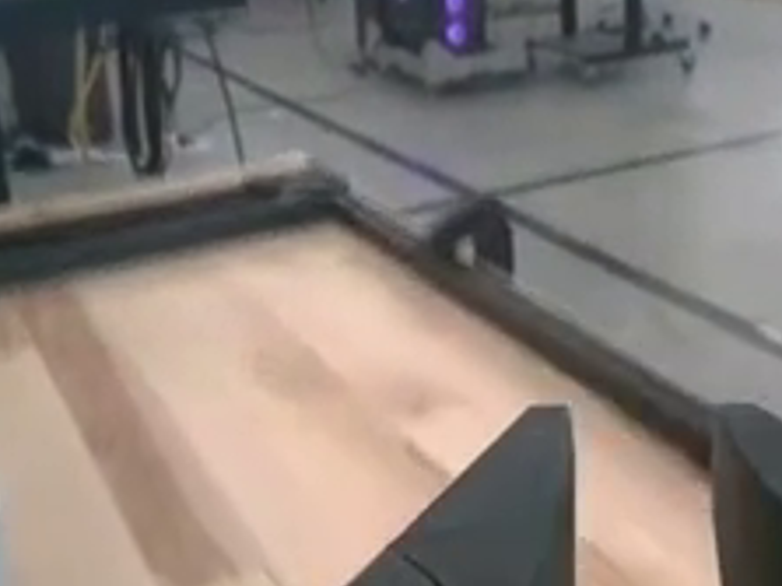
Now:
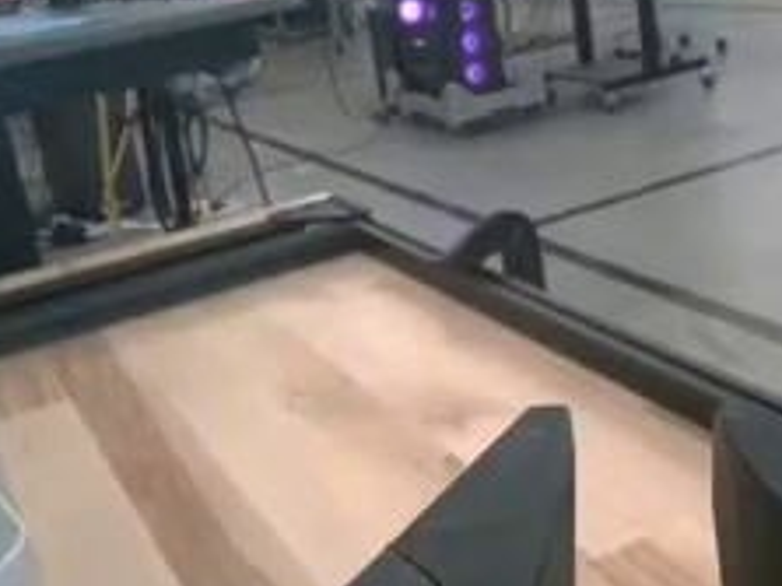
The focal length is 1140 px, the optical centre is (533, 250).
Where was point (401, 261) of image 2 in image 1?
[374, 238]
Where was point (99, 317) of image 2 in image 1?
[68, 265]
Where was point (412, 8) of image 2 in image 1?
out of view
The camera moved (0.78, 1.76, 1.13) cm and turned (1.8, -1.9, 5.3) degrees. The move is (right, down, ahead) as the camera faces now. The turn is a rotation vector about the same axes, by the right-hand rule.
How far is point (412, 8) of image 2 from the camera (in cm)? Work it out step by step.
Same point in image 1: out of view, so can't triangulate
Depth ~ 484.0 cm
